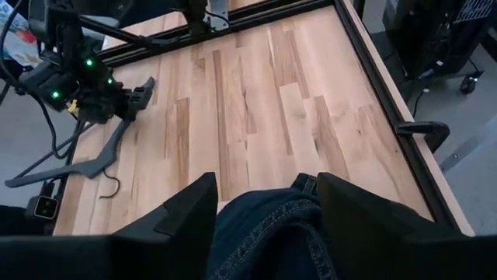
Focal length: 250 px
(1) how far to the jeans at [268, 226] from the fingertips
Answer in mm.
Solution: 105
